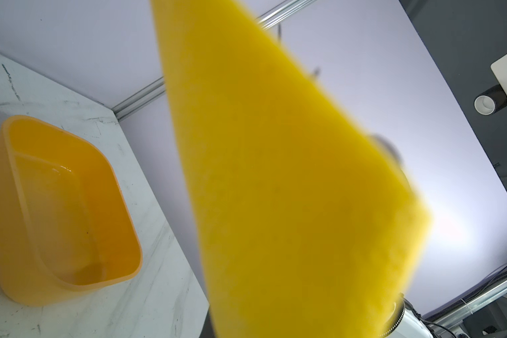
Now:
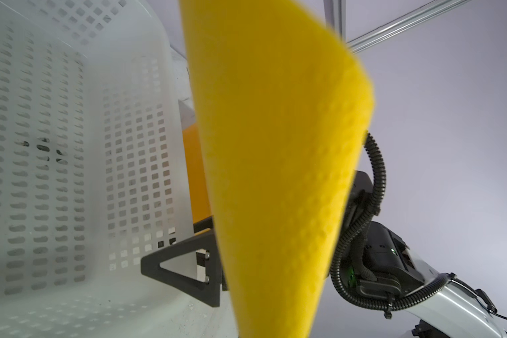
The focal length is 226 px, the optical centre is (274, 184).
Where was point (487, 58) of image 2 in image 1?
[353, 39]
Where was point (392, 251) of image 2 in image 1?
moved
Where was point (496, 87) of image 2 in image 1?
[366, 63]
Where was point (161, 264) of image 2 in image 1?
moved
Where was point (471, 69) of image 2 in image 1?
[344, 50]
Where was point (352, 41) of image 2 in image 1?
hidden
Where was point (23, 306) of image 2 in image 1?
out of view
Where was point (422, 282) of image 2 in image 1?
moved
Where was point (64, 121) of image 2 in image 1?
out of view
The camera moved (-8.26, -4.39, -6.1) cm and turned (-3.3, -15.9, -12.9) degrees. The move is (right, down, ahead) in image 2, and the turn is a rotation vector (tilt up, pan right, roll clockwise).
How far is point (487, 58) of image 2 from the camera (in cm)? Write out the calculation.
In image 1: (353, 39)
Lens distortion: small, but non-square pixels can throw off triangulation
Depth by eye ≈ 64.6 cm
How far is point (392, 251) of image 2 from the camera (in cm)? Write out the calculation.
In image 1: it moved, so can't triangulate
Depth by eye ≈ 26.1 cm
